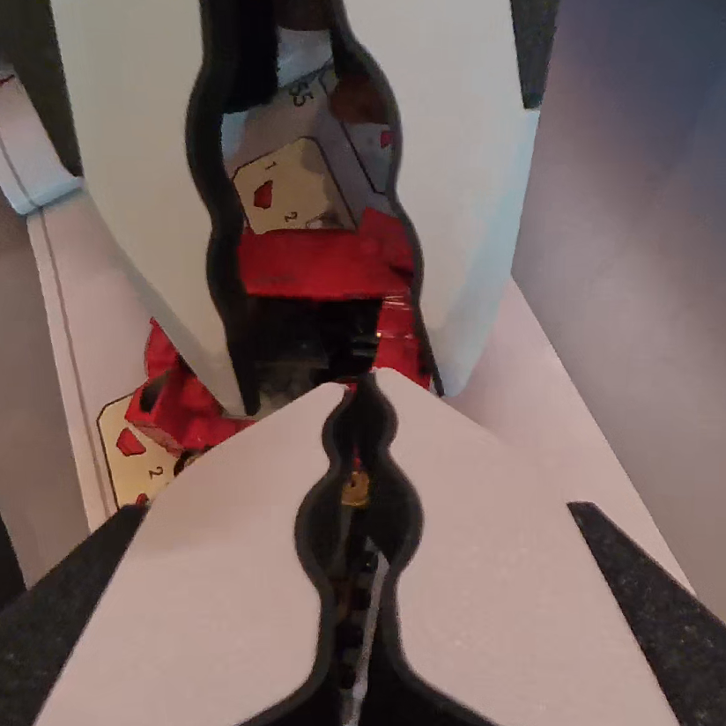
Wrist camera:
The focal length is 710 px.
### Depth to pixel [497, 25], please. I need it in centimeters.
~12.2 cm

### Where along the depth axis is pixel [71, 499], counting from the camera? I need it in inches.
~7.6 in

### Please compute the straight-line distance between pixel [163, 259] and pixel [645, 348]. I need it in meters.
~0.112 m

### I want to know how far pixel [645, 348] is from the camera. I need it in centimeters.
~17.2 cm

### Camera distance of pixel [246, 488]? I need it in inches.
~3.8 in

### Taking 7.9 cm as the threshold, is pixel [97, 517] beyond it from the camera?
yes

